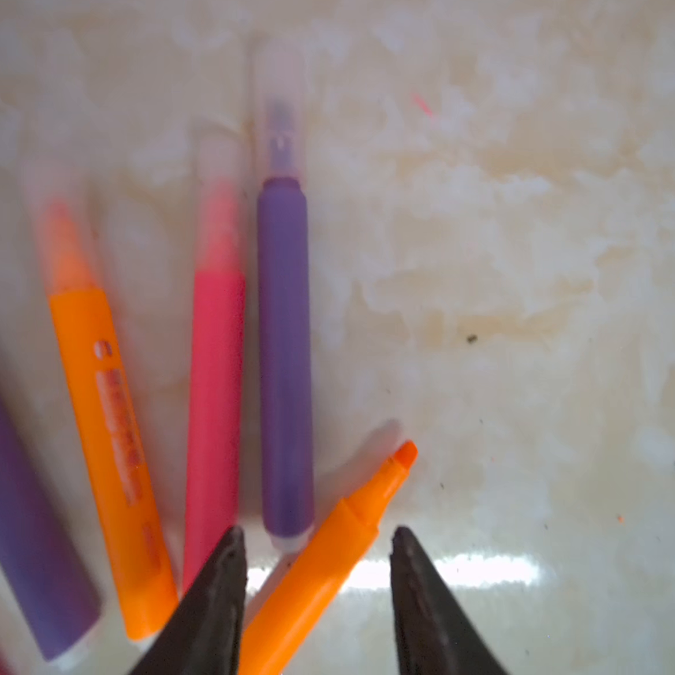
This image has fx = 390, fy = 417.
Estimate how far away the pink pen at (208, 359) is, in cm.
11.7
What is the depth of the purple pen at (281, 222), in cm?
11.1
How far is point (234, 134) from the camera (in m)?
0.123
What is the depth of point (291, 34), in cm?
12.3
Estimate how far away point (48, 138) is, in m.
0.119
